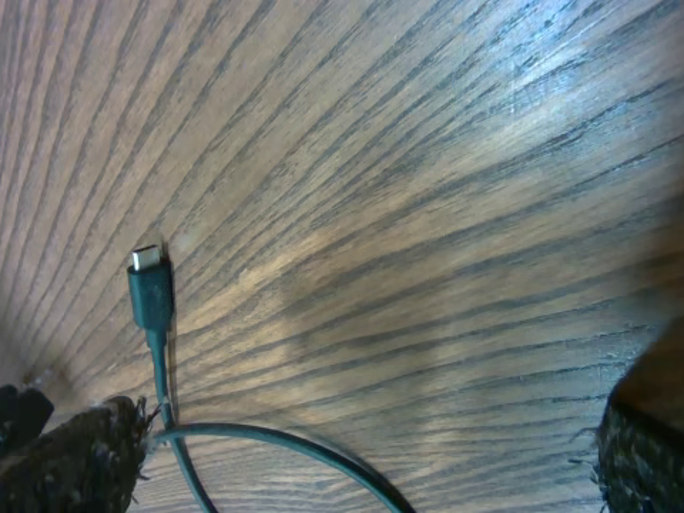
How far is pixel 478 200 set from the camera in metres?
0.091

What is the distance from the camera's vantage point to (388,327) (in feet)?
0.380

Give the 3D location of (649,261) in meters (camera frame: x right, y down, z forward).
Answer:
(0.054, 0.001, 0.077)

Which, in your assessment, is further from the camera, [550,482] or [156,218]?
[156,218]

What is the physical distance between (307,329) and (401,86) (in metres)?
0.072

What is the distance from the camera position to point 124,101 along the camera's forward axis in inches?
5.48

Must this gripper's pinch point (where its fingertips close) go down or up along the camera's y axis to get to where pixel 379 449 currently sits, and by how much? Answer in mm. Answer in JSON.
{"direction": "down", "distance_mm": 22}

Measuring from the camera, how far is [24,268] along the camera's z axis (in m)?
0.224

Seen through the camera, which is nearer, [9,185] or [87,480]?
[87,480]

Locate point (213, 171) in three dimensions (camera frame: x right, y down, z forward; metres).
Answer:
(-0.035, -0.023, 0.130)

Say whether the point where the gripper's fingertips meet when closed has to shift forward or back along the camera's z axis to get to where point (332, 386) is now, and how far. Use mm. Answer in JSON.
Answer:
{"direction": "forward", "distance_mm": 41}

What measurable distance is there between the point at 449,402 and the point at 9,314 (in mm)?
249

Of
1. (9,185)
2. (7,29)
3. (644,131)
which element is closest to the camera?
(644,131)

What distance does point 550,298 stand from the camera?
0.294 feet

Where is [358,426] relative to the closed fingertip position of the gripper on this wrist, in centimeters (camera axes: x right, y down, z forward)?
(-0.2, 1.6, 4.2)

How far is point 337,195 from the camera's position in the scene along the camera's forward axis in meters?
0.110

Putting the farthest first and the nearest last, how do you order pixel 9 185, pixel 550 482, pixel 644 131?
1. pixel 9 185
2. pixel 550 482
3. pixel 644 131

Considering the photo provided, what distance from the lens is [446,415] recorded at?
0.382 ft

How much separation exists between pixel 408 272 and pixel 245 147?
5.2cm

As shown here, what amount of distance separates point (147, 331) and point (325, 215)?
9.7 centimetres

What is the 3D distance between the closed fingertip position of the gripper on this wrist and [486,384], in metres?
0.029

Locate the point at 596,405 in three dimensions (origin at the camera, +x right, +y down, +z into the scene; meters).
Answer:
(0.053, 0.031, 0.092)

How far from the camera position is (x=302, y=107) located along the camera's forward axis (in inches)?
4.16

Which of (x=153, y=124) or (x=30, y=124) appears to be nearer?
(x=153, y=124)

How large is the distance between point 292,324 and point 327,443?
0.043 meters

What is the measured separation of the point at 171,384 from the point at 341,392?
8.7cm

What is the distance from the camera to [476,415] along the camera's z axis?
0.364 feet
